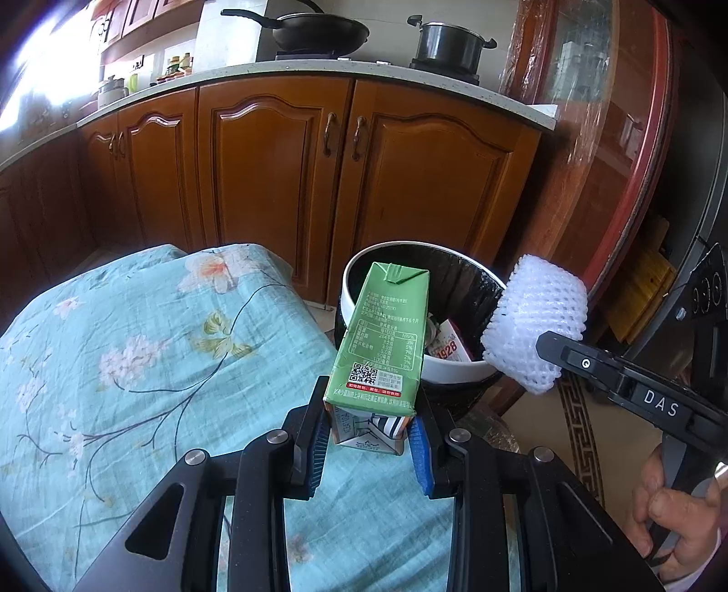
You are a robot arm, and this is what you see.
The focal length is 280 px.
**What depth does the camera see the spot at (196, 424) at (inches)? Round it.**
That's 6 inches.

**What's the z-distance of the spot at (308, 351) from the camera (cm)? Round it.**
Maybe 23 centimeters.

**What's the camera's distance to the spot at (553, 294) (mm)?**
Around 154 millimeters.

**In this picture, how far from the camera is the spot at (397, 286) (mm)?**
The camera is 137 millimeters from the spot at (397, 286).

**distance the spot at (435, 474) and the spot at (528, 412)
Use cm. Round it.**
I'd say 92 centimeters.

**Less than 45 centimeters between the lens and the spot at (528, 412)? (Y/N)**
N

